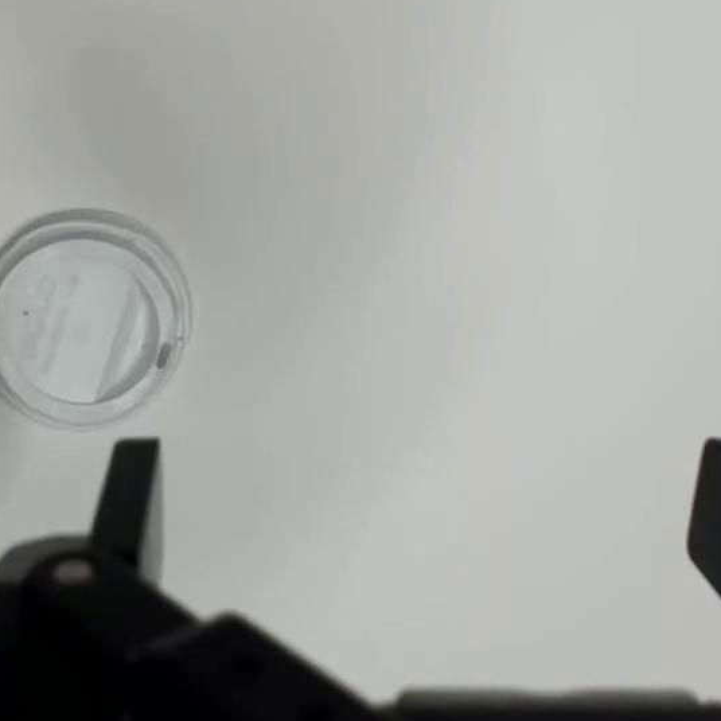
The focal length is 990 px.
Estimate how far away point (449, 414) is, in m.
0.45
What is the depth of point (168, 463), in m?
0.44
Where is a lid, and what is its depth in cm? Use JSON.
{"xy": [85, 291], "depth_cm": 40.9}
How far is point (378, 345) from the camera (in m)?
0.43
